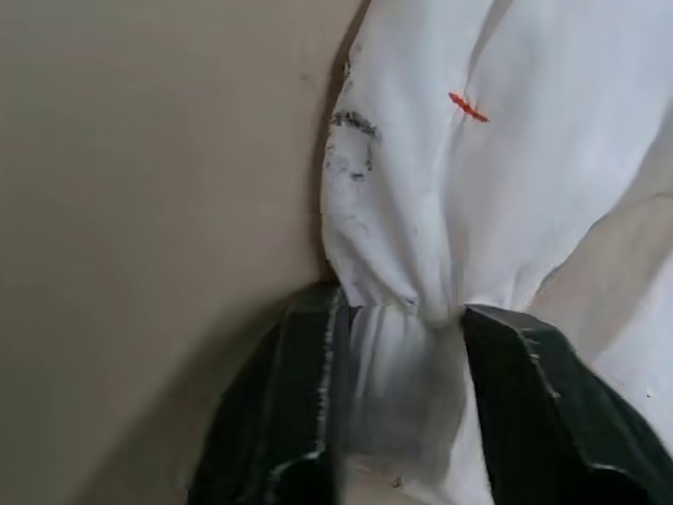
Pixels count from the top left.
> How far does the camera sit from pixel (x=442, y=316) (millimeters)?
96 mm.
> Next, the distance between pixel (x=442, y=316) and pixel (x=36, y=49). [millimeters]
70 mm.
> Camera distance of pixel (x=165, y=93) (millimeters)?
78 mm.
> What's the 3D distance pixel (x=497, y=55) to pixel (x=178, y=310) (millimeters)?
68 mm.
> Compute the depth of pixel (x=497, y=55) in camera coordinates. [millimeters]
98 mm.
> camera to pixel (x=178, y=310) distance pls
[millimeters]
87 mm.
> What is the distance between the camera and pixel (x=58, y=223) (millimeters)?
74 mm.
